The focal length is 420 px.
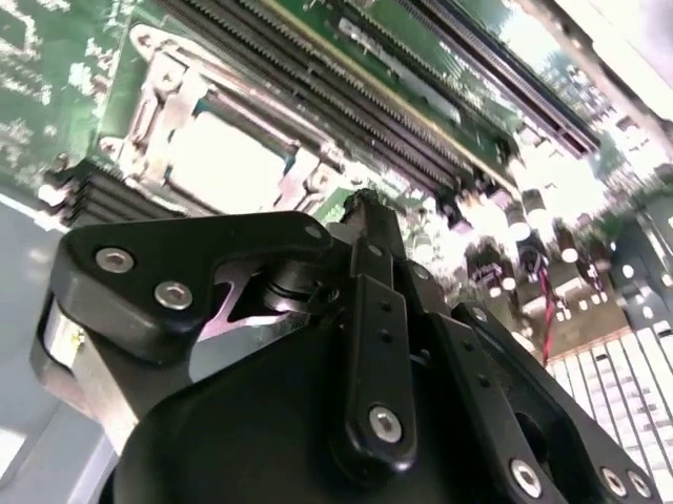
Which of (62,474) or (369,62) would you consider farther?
(62,474)

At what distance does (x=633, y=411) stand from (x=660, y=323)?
3.5 cm

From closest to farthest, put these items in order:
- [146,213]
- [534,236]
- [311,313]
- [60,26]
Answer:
[311,313], [60,26], [534,236], [146,213]

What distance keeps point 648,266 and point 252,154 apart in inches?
6.50

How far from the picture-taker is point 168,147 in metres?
0.172

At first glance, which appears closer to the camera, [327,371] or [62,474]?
[327,371]

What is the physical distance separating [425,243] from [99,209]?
0.162 metres

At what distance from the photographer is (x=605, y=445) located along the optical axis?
0.088 meters

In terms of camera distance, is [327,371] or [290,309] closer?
[327,371]

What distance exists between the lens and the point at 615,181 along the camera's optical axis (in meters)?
0.160

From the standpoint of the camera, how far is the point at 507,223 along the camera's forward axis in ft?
0.587

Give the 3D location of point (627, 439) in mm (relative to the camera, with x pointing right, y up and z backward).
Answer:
(104, -68, -147)

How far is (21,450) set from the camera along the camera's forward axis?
0.535 feet

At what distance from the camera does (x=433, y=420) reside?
3.17 inches

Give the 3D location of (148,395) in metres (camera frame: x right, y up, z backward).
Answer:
(-0.031, -0.024, -0.068)

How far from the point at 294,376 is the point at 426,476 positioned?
28 millimetres

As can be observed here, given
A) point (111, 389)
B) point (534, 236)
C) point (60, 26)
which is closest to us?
point (111, 389)

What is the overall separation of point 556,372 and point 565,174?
88mm

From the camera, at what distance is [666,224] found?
15.5 centimetres

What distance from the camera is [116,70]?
15.9 centimetres

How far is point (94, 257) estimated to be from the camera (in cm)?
7.3

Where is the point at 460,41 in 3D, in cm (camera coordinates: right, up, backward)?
(3.8, 6.3, -12.5)

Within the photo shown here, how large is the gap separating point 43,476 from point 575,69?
0.246m
